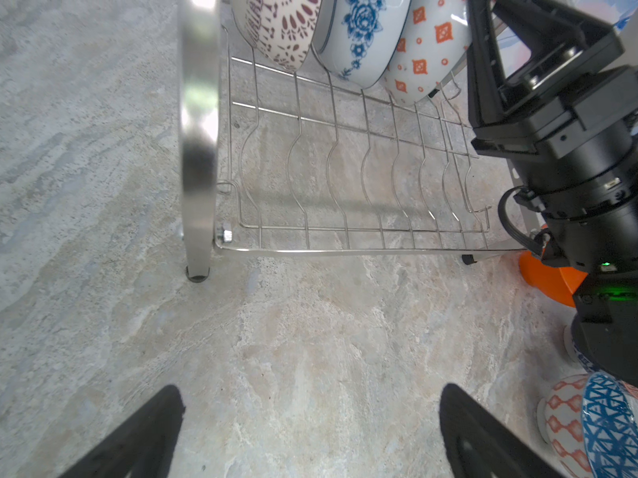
The image puts point <325, 239> at a depth of 25.3 centimetres.
The camera sees point <246, 19> at a depth of 17.6 centimetres.
Checking point <153, 153> against point <316, 94>, the one with less depth is point <153, 153>.
